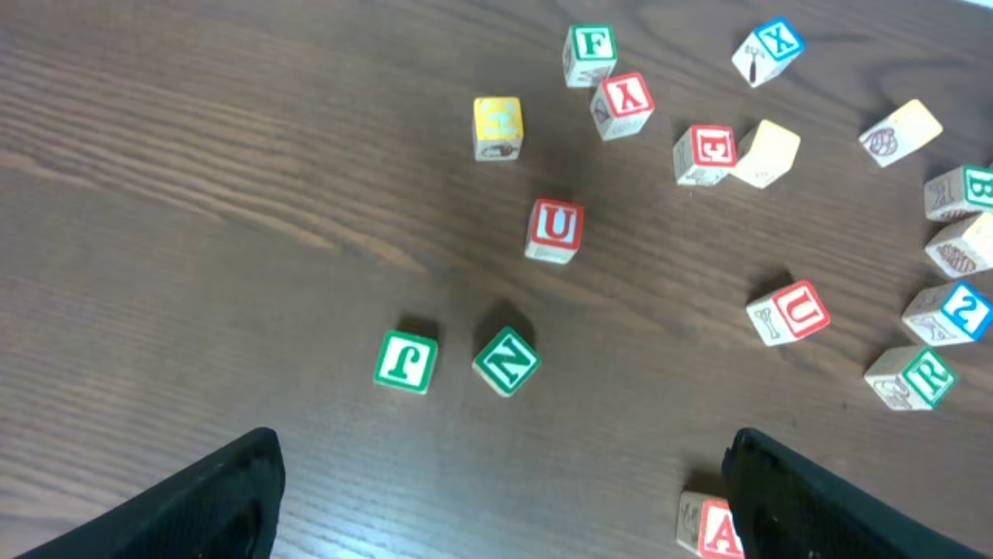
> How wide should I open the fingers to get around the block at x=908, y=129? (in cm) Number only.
3.0
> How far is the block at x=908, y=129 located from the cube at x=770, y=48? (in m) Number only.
0.112
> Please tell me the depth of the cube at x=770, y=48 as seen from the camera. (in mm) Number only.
360
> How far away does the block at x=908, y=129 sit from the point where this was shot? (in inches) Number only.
13.9
